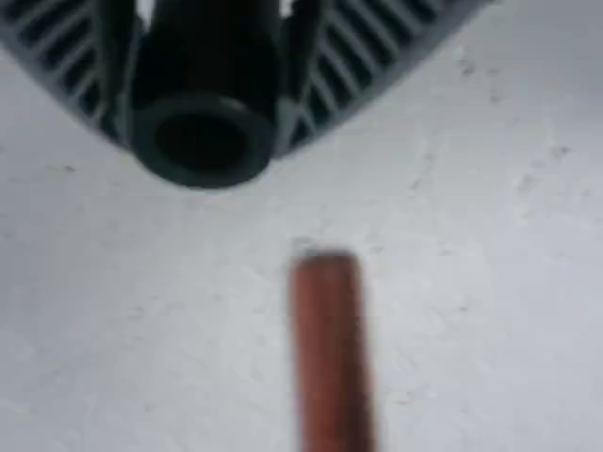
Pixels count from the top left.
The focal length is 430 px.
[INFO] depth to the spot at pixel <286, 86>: 8.2 cm
